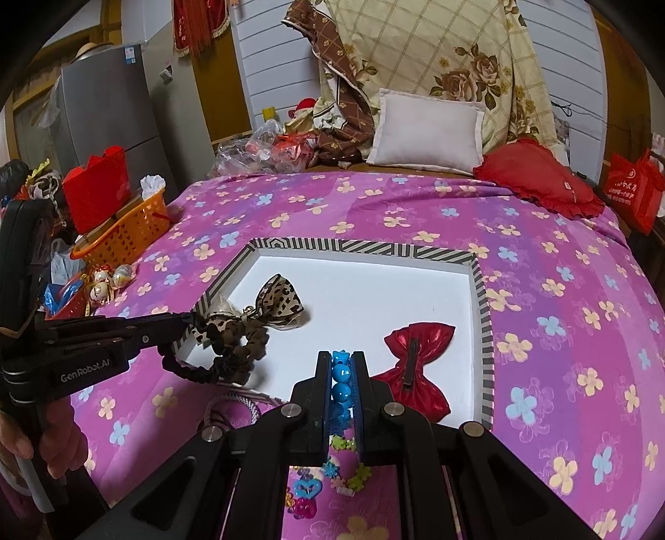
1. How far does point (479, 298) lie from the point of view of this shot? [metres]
0.251 m.
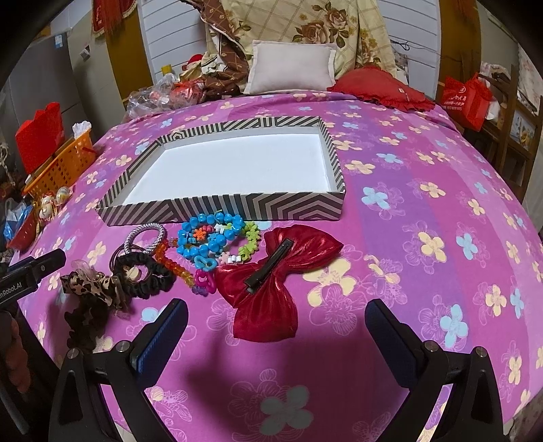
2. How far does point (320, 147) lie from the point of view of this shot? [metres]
0.305 m.
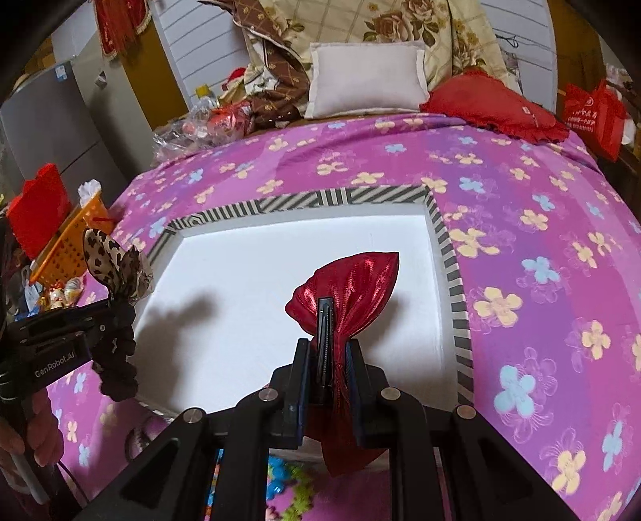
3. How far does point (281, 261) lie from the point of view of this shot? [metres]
0.234 m.
